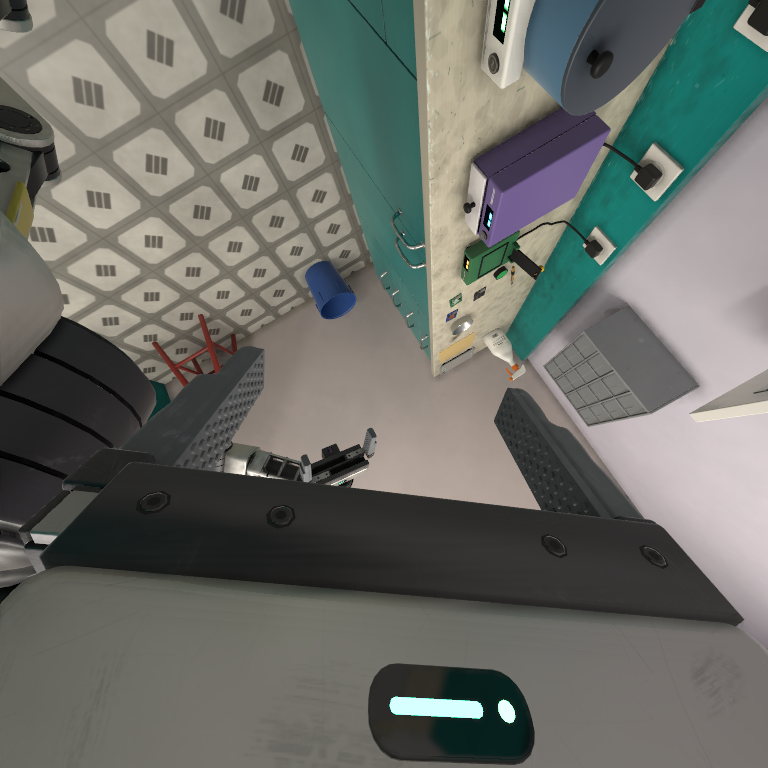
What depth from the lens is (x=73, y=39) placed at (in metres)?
0.819

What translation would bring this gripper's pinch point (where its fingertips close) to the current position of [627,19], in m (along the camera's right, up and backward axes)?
(0.245, 0.370, -0.179)

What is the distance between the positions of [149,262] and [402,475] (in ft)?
5.263

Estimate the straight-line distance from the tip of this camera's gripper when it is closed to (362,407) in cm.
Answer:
185.2

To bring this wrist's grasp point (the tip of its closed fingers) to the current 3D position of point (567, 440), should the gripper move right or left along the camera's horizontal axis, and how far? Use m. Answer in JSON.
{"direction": "right", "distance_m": 0.066}

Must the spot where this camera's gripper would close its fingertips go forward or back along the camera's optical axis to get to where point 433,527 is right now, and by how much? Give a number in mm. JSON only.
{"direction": "back", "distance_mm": 93}

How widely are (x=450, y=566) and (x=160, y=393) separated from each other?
2560 millimetres

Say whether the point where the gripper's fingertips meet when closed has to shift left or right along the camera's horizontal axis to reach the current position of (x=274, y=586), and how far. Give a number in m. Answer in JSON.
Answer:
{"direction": "left", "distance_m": 0.017}

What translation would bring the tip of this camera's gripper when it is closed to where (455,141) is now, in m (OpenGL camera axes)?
(0.113, 0.390, -0.373)

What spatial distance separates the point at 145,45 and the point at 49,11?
0.187 metres

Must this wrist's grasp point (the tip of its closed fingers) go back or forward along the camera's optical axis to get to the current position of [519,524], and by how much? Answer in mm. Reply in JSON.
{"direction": "back", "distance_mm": 88}

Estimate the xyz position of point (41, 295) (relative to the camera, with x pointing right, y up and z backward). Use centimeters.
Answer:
(-11.6, 3.0, -11.1)

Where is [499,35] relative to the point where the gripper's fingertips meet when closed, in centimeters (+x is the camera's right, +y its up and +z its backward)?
(13.2, 40.5, -22.7)

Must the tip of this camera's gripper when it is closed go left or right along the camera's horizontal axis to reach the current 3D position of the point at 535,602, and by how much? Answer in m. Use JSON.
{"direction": "right", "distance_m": 0.023}

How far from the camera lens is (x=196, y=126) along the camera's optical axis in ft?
3.590

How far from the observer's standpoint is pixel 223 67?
100.1cm

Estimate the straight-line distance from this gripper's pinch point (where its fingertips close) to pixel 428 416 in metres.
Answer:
1.798

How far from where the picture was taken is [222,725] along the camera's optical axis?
0.109 feet

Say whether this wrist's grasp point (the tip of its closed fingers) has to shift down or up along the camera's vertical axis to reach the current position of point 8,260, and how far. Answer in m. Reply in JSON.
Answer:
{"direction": "up", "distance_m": 0.039}

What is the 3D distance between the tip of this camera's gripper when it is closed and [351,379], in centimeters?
190.3
